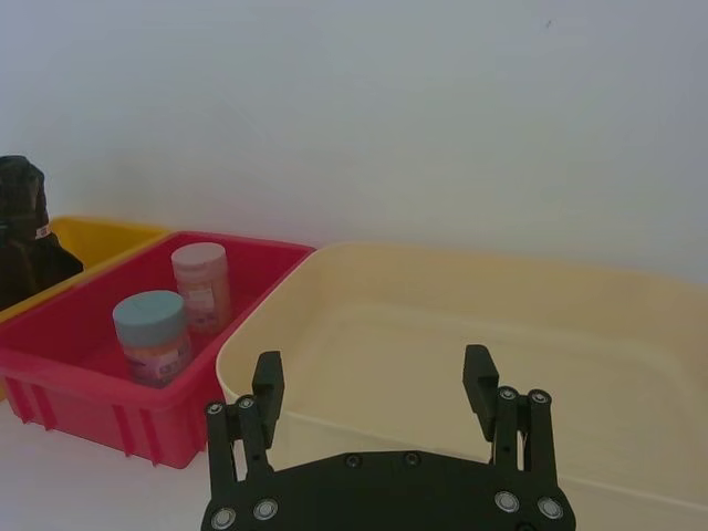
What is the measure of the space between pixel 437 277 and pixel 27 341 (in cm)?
36.2

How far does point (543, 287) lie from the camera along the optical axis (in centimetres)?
42.0

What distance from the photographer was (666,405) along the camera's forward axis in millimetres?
346

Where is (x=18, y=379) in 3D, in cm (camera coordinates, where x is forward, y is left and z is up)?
(30.1, 23.6, -8.0)

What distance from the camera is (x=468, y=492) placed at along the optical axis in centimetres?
10.3

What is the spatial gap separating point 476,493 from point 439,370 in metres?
0.29

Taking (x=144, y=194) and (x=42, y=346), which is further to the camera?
(x=144, y=194)

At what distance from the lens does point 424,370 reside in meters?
0.39

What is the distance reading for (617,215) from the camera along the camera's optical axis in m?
0.39

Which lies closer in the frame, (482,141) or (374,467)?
(374,467)

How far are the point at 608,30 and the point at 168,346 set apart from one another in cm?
41.1

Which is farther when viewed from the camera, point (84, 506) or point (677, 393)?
point (677, 393)

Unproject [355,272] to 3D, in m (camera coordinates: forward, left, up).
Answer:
(0.461, 0.000, -0.008)

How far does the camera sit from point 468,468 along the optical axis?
110mm

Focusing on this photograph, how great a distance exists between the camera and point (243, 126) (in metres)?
0.46

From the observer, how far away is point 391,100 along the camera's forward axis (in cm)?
40.4

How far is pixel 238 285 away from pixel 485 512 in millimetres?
428

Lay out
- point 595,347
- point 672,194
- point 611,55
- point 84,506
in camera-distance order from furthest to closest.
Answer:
1. point 595,347
2. point 672,194
3. point 611,55
4. point 84,506

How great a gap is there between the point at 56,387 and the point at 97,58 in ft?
1.22

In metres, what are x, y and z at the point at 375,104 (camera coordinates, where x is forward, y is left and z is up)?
(0.410, -0.018, 0.152)

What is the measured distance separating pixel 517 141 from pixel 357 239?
7.41 inches

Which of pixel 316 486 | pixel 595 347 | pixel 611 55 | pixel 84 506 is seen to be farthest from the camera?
pixel 595 347

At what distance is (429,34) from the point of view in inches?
14.60
